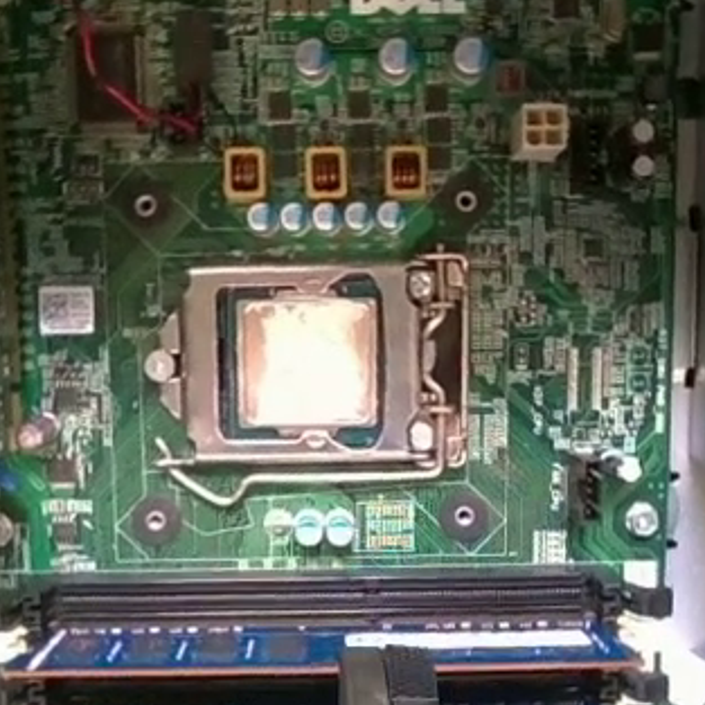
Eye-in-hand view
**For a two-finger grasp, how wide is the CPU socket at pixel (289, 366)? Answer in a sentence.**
The width of the CPU socket at pixel (289, 366) is 5.0 cm.

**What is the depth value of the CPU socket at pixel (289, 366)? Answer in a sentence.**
Measured from the camera, the CPU socket at pixel (289, 366) is 20.8 cm away.

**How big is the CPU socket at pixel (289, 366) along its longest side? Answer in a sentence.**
A ruler laid along the CPU socket at pixel (289, 366) would read about 7.3 cm.

